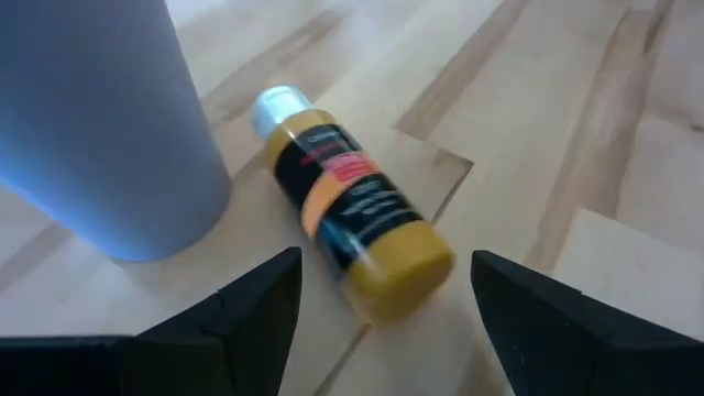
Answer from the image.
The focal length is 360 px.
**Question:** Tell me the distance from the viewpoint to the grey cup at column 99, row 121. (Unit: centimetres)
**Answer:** ~8.6 centimetres

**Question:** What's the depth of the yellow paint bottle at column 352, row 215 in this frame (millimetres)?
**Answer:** ~105 millimetres

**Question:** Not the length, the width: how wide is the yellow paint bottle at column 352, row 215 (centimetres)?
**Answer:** ~3.2 centimetres

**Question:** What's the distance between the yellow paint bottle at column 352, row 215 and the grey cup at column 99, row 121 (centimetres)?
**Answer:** ~6.9 centimetres

